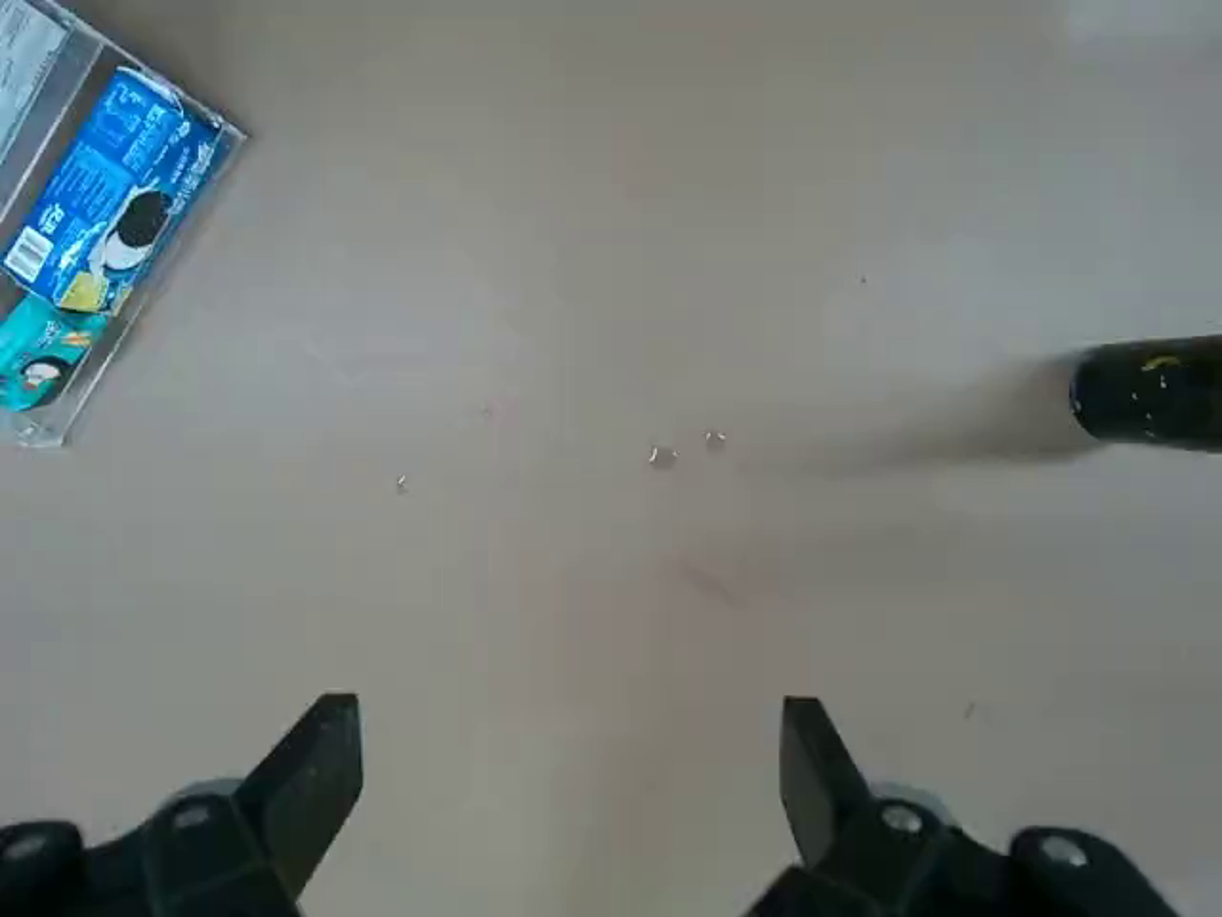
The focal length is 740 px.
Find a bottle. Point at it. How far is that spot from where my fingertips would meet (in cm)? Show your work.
Where the fingertips would meet: pixel (575, 709), depth ≈ 15.6 cm
Bottle: pixel (1142, 390), depth ≈ 55.6 cm
Ahead = object depth - fingertip depth = 55.6 - 15.6 = 40.0 cm
Right of the fingertips ≈ 40.8 cm
Down from the fingertips ≈ -11.0 cm
Total distance = sqrt(ahead^2 + right^2 + down^2) = sqrt(40.0^2 + 40.8^2 + (-11.0)^2) = 58.2 cm
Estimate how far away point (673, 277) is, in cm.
62.6
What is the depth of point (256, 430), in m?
0.635
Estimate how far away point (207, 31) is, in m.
0.600
